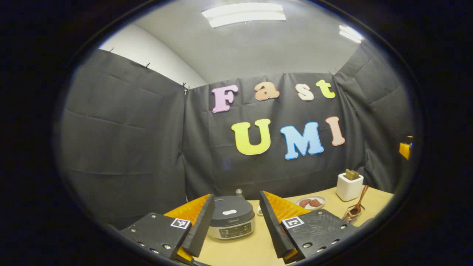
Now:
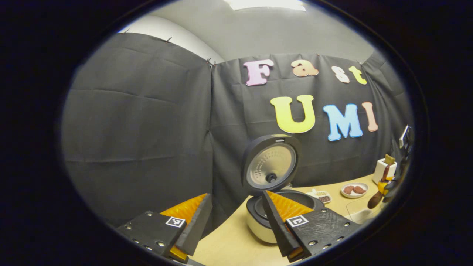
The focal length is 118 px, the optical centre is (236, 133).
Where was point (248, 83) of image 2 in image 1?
[214, 110]
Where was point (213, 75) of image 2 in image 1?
[186, 102]
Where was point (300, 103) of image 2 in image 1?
[258, 127]
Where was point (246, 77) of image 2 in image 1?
[212, 104]
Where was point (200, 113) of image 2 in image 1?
[173, 138]
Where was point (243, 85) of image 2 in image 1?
[209, 112]
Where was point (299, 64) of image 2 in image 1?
[262, 87]
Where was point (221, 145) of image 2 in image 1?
[191, 164]
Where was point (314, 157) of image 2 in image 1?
[271, 174]
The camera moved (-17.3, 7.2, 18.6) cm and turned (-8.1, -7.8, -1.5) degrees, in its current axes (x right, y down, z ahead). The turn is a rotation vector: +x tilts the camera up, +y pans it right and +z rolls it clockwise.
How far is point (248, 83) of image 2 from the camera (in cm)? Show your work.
Match in image 1: (214, 110)
Lens distortion: too large to triangulate
Depth by eye: about 101.8 cm
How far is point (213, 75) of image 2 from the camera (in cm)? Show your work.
Match in image 1: (186, 102)
Lens distortion: too large to triangulate
Depth by eye: about 116.4 cm
